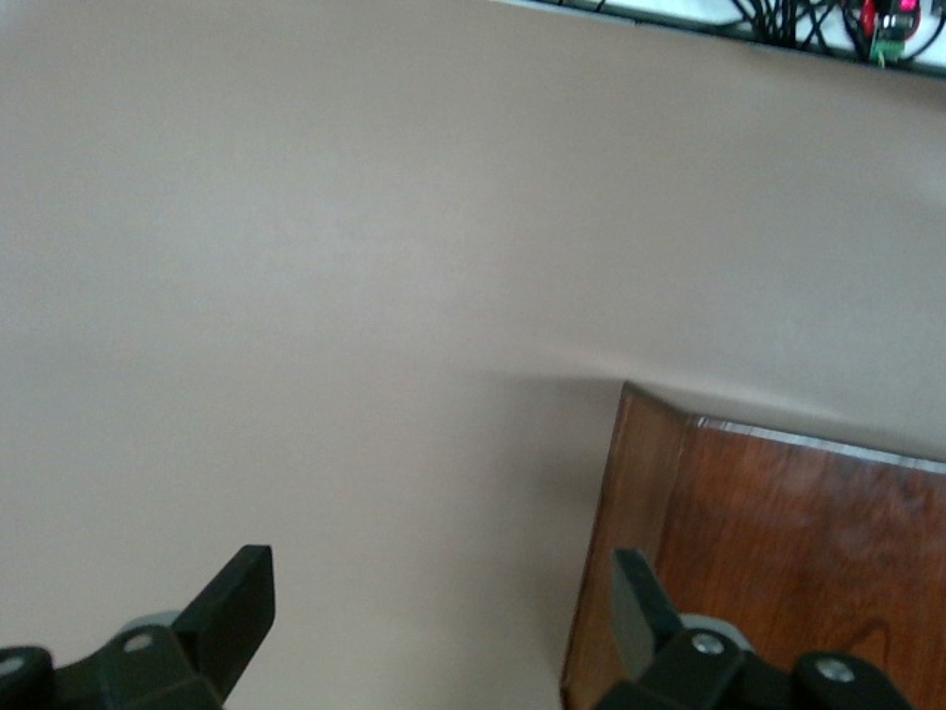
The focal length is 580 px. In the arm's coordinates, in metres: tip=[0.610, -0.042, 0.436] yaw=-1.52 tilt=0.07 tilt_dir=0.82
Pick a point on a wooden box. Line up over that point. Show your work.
Wooden box: at (769, 570)
Going straight down, the gripper lands at: (489, 403)
Offset right in the image ≈ 0.197 m
Offset up in the image ≈ -0.093 m
Image right, in the arm's axes = (cos(yaw), sin(yaw)) = (cos(-1.52), sin(-1.52)) = (0.051, -0.999)
Image up, in the arm's axes = (-sin(yaw), cos(yaw)) = (0.999, 0.051)
Move = offset right · image right + offset up · image up = 0.197 · (0.051, -0.999) + (-0.093) · (0.999, 0.051) = (-0.083, -0.202) m
New position = tip + move = (0.610, -0.042) + (-0.083, -0.202) = (0.527, -0.244) m
Distance to move = √((-0.083)² + (-0.202)²) = 0.218 m
Lined up before the move (within 0.02 m)? 0.218 ≥ 0.02, so no
